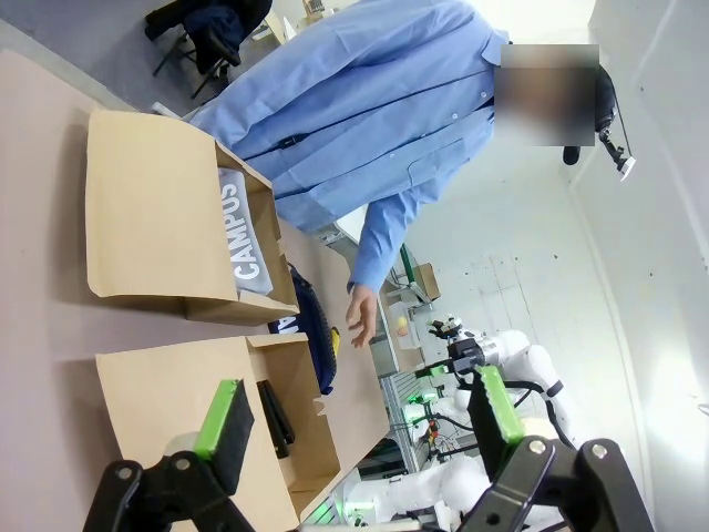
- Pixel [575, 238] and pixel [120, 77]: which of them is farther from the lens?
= pixel [575, 238]
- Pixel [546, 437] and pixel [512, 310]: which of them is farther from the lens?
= pixel [512, 310]
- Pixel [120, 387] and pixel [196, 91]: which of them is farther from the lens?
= pixel [196, 91]
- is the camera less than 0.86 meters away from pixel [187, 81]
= No
